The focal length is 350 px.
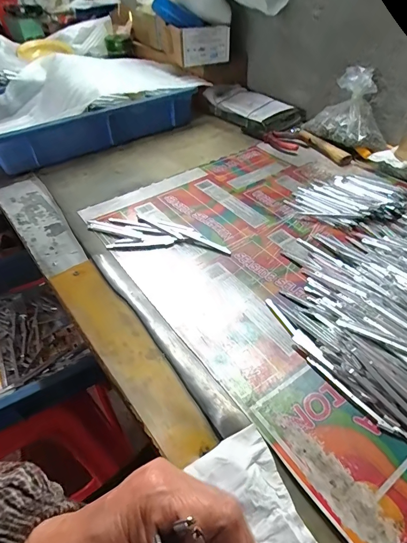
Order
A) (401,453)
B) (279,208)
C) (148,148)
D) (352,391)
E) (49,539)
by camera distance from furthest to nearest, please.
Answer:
1. (148,148)
2. (279,208)
3. (352,391)
4. (401,453)
5. (49,539)

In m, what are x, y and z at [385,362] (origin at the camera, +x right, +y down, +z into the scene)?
(0.166, 0.083, 0.320)

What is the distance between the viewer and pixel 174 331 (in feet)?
1.23

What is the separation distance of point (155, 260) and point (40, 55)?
69.6 cm

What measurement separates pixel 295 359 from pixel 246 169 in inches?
15.34

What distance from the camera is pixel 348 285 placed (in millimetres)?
394

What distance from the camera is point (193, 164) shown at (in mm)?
645

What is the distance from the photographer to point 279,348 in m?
0.36

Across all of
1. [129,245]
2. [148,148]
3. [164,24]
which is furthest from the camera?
[164,24]

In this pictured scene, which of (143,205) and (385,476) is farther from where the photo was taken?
(143,205)

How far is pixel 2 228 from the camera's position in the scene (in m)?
1.50

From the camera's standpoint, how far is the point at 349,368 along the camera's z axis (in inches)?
12.74

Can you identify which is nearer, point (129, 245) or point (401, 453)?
point (401, 453)

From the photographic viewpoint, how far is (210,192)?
0.58m

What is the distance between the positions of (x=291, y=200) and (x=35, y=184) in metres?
0.44

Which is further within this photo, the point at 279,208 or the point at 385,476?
the point at 279,208

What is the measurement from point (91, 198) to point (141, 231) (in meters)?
0.13

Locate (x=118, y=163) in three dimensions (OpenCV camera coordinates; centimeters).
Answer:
(-15.8, -20.2, 65.6)

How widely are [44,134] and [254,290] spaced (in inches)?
18.46

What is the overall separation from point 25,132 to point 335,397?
1.978 ft

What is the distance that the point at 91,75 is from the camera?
72.5 cm

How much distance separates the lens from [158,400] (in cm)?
32.0

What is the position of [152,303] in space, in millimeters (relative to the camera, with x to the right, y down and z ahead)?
(-59, 38, 407)
